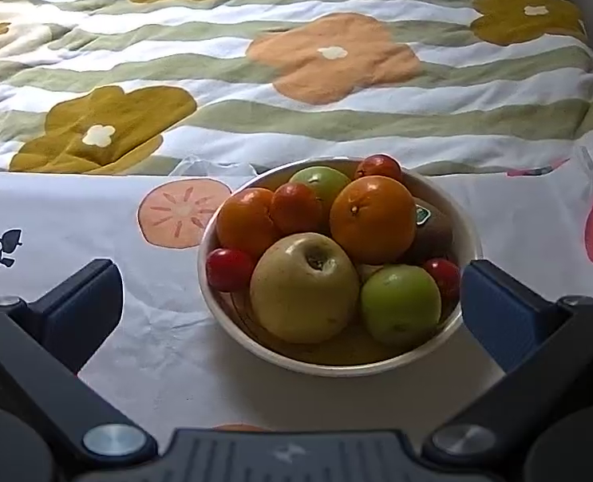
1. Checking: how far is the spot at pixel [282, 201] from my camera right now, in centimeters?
About 41.8 cm.
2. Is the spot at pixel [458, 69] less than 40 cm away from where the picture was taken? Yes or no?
No.
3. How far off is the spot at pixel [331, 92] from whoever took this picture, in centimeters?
About 91.8 cm.
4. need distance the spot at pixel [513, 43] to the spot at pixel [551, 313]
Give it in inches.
About 39.4 in.
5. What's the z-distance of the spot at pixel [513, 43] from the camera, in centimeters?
About 96.9 cm.
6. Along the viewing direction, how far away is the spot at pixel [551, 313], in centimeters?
About 9.9 cm.
